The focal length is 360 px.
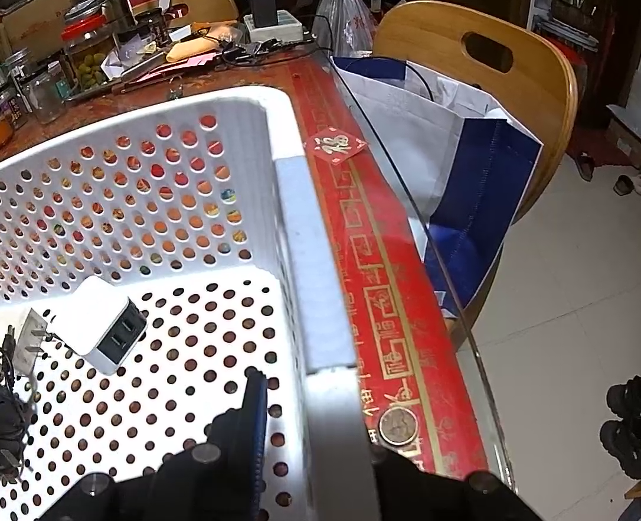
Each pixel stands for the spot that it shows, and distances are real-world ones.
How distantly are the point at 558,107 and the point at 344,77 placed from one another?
0.289 meters

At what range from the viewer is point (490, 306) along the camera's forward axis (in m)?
1.101

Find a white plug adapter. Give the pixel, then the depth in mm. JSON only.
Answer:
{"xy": [24, 335], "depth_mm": 182}

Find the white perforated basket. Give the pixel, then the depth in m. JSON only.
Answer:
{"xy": [288, 214], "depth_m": 0.097}

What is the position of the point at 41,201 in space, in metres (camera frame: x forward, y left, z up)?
(0.170, 0.166, 0.040)

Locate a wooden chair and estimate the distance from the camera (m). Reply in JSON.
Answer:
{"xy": [483, 55], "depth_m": 0.498}

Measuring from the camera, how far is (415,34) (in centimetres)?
53.3

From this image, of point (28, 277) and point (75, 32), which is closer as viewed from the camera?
point (28, 277)

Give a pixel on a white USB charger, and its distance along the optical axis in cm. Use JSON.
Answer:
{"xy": [105, 324], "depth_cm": 17.6}

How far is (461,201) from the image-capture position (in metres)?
0.489

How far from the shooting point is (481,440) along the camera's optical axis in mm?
174

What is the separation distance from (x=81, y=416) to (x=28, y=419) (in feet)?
0.150

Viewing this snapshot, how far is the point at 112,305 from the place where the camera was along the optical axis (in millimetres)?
184

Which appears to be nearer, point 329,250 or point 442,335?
point 329,250

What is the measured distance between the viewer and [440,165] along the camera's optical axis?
460mm

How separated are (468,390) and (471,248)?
1.240ft

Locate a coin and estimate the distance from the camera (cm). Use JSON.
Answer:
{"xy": [399, 427], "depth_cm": 17.7}

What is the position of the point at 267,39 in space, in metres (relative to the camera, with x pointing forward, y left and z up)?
(0.570, 0.085, 0.405)

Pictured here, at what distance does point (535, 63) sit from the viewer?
1.210 ft

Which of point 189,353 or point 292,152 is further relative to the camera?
point 189,353

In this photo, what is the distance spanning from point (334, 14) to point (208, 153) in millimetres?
714

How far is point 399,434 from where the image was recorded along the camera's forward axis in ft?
0.572
